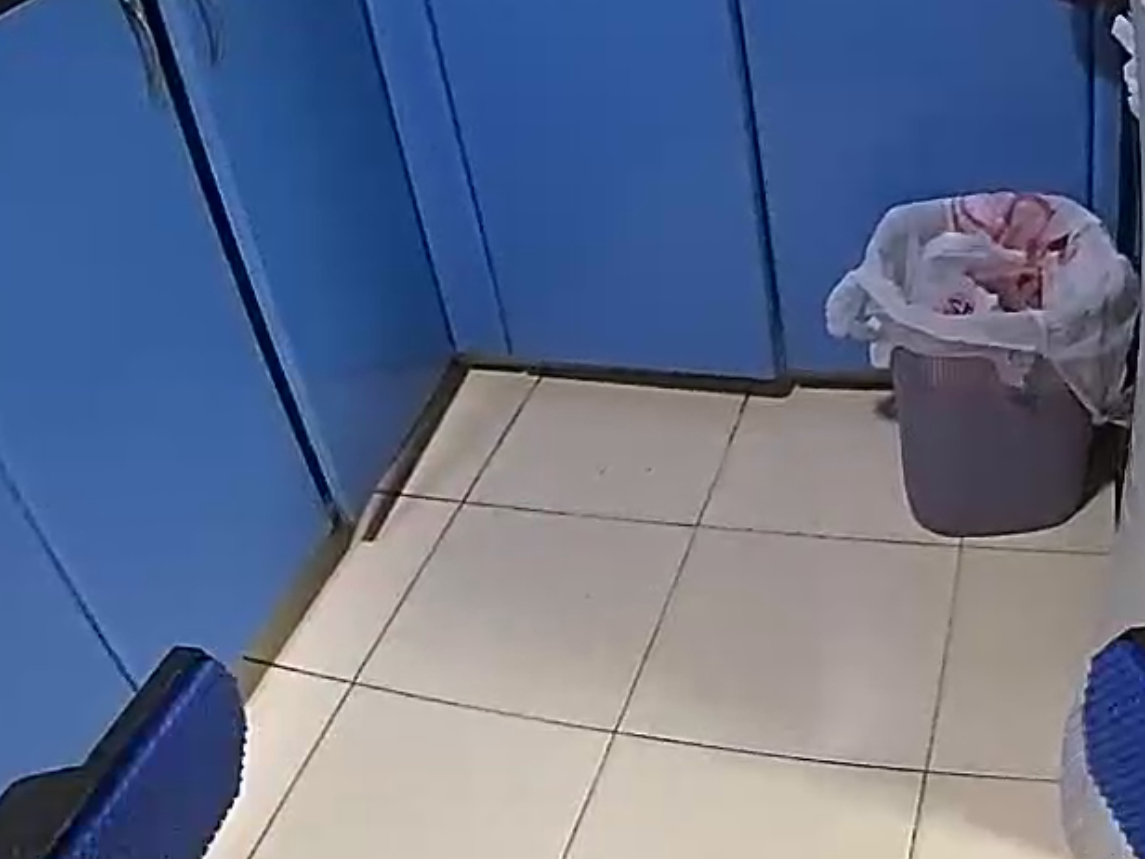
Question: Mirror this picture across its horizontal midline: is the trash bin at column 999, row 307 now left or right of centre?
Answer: Right

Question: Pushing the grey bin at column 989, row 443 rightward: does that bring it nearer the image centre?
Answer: No

